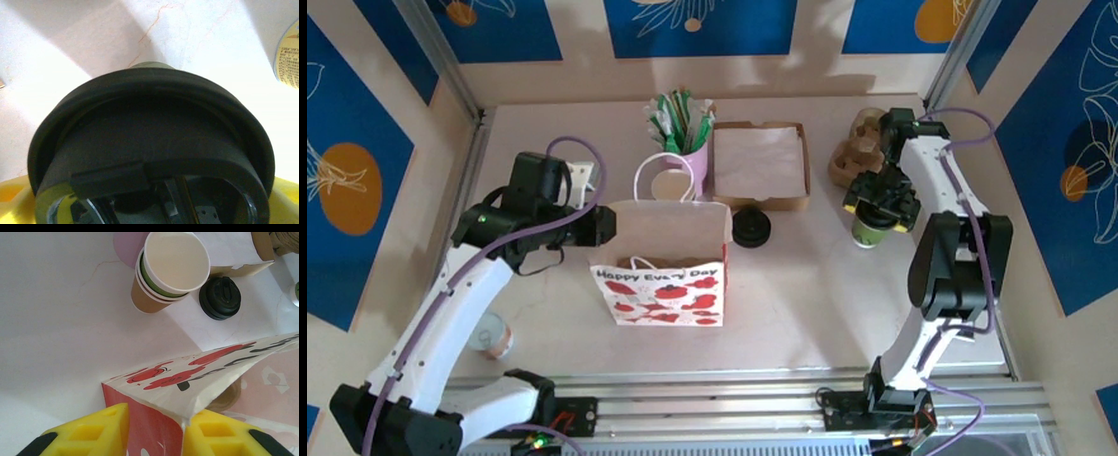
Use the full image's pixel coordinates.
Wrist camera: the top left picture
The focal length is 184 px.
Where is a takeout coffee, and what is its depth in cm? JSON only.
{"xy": [149, 116], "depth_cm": 6.0}
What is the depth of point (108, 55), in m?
0.161
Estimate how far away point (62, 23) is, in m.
0.151
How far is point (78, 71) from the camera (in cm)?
16.7
